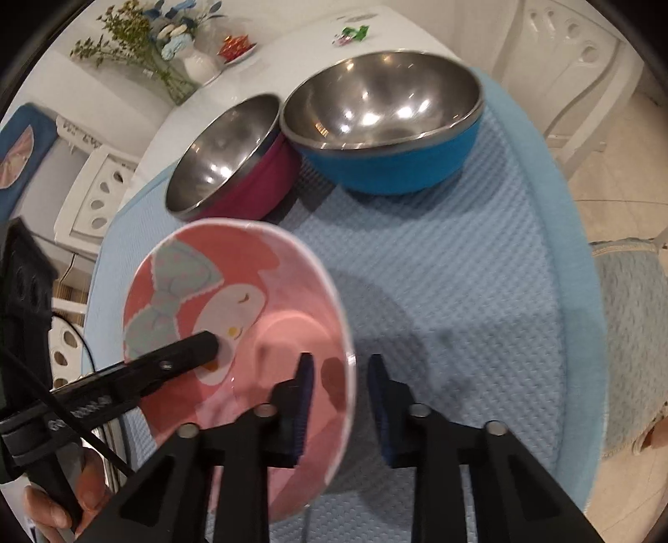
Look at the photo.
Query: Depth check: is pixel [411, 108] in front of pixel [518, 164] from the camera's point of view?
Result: No.
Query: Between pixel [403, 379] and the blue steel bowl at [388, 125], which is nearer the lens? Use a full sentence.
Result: Of pixel [403, 379] and the blue steel bowl at [388, 125], the one nearer the lens is pixel [403, 379].
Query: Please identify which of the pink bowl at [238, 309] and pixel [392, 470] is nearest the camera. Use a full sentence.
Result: The pink bowl at [238, 309] and pixel [392, 470] differ in depth, and the closer of them is pixel [392, 470].
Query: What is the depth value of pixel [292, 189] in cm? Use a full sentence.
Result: Pixel [292, 189] sits 16.6 cm from the camera.
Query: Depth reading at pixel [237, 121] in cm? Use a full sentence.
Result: The camera depth at pixel [237, 121] is 17.0 cm.
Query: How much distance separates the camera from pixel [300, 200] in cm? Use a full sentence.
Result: Pixel [300, 200] appears at a camera distance of 15.9 cm.
